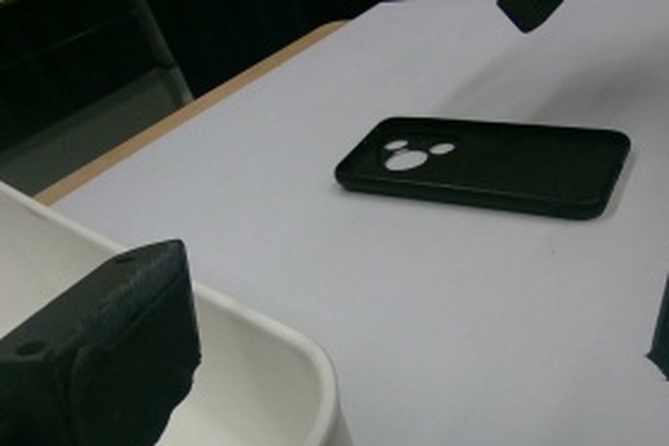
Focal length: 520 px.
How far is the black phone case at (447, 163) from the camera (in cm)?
32.6
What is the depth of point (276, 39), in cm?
252.6
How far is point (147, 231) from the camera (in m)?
0.357
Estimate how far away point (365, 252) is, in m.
0.285
